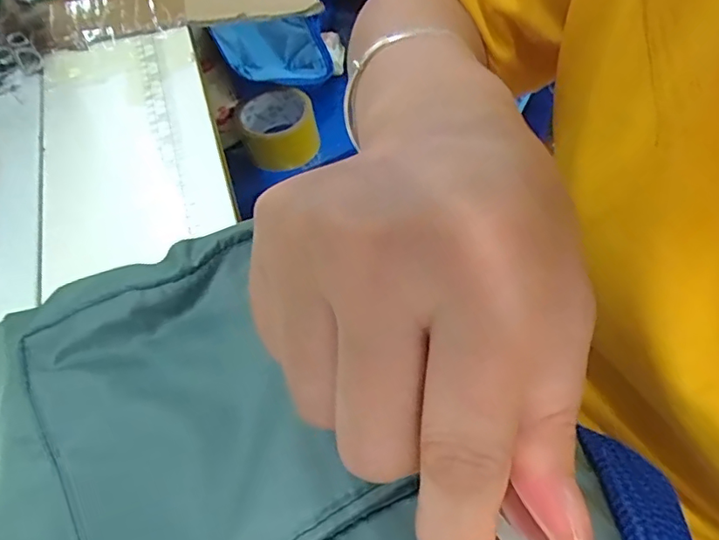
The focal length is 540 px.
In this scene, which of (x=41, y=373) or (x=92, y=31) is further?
(x=92, y=31)

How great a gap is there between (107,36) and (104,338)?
1.063 feet

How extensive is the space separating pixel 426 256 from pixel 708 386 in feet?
0.46

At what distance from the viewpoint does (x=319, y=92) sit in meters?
0.70

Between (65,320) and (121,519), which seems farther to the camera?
(65,320)

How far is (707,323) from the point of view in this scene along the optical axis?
7.52 inches

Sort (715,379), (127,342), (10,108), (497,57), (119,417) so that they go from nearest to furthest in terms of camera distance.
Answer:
(715,379) < (119,417) < (127,342) < (497,57) < (10,108)

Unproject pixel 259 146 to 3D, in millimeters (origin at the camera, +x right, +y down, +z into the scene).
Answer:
(-115, -143, 625)

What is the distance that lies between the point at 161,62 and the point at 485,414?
432 mm

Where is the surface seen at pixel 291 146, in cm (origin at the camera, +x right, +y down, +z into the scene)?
(-8.2, -15.0, 65.9)

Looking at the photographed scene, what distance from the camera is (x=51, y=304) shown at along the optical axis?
0.24 meters

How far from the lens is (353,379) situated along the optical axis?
118mm

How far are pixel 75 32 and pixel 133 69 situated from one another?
68mm

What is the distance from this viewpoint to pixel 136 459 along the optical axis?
21.0cm

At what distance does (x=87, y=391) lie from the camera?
226 millimetres

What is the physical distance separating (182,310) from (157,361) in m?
0.03

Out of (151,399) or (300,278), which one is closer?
(300,278)

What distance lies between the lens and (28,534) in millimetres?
206

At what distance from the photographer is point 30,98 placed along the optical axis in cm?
42.1

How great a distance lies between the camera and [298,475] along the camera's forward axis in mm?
198

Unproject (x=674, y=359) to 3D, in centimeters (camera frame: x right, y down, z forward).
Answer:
(11.5, 3.3, 19.7)

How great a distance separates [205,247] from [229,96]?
44.5cm

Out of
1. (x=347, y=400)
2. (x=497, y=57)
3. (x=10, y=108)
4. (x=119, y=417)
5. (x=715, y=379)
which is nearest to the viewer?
(x=347, y=400)
